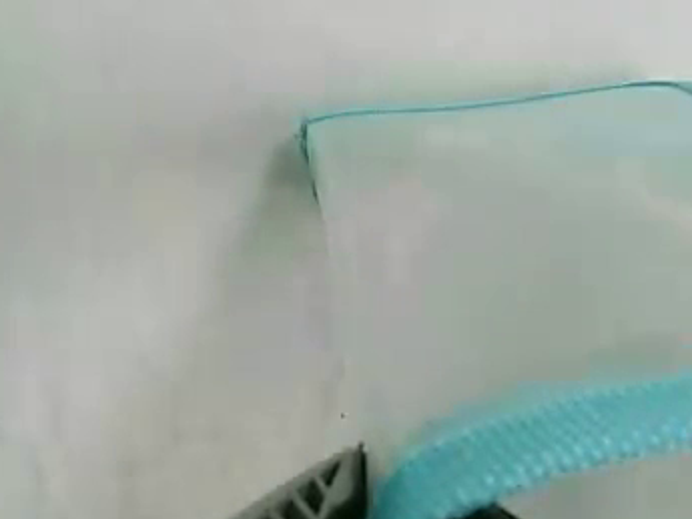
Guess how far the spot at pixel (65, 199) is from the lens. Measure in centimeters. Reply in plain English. The range from the camera to the spot at pixel (65, 199) is 26.7 cm.
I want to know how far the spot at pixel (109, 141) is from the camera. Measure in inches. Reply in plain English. Along the camera's viewing axis, the spot at pixel (109, 141) is 10.5 in out.
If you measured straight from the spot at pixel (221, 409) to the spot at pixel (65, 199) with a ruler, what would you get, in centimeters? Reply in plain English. A string stretched from the spot at pixel (221, 409) to the spot at pixel (65, 199) would measure 7.6 cm.
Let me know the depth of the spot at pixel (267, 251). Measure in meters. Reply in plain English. From the viewpoint of this photo, the spot at pixel (267, 251) is 0.269 m away.
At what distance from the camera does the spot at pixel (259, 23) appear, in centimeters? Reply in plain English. In this image, the depth of the spot at pixel (259, 23) is roughly 26.3 cm.
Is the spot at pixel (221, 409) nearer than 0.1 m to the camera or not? no
